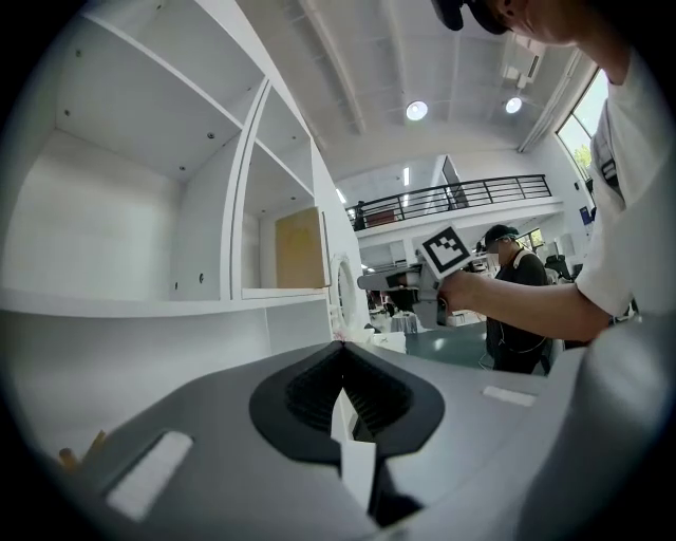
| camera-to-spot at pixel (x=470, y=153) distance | 130 in |
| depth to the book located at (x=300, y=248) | 16 in |
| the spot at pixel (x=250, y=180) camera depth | 14 in |
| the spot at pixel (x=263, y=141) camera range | 19 in |
